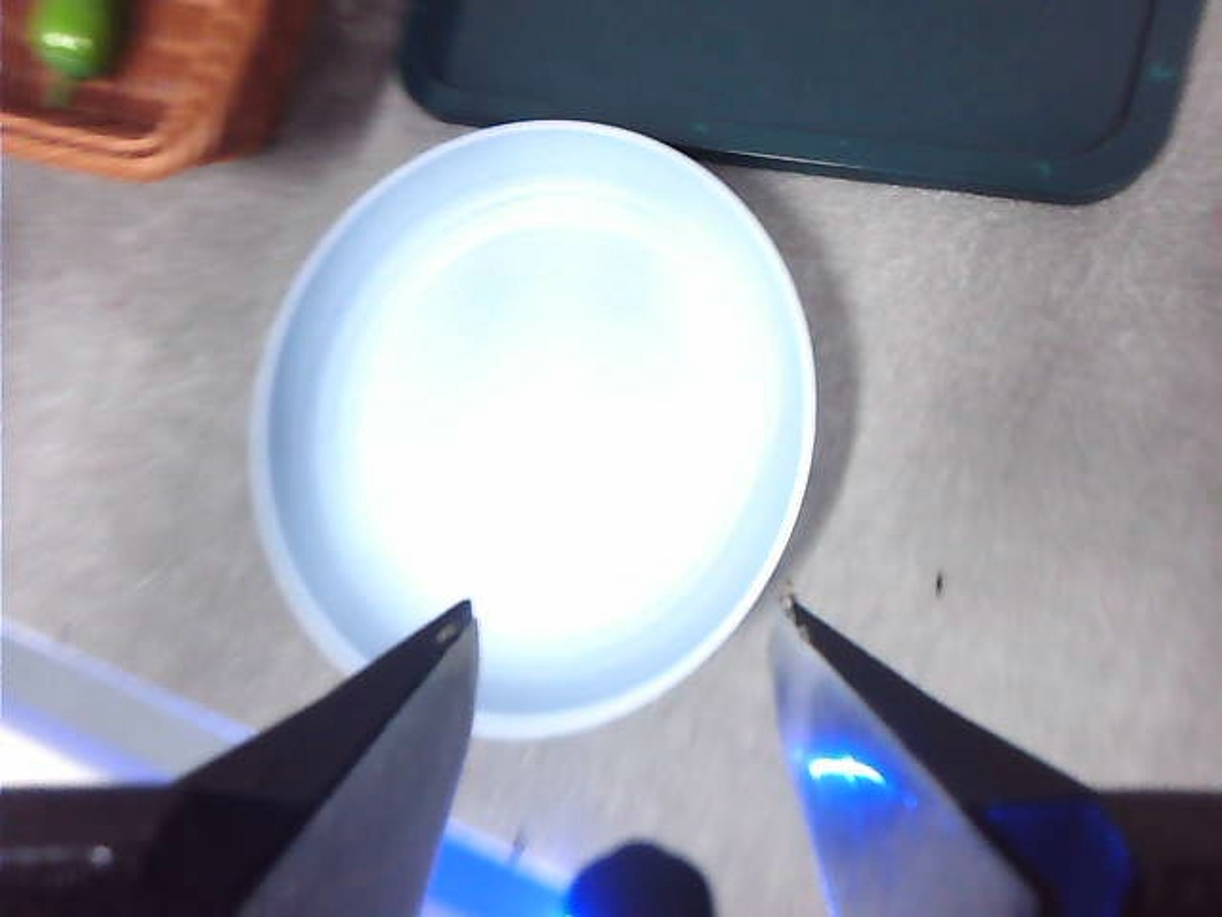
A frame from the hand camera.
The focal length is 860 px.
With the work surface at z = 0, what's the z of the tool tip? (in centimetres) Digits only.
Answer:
15.9
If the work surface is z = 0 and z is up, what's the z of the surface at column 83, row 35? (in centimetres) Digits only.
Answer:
2.7
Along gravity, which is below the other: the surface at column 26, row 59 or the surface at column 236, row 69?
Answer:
surface at column 26, row 59
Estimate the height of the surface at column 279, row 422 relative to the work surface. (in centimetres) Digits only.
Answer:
1.7
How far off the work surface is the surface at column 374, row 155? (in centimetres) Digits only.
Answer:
0.0
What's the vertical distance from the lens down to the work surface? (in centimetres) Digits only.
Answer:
27.9
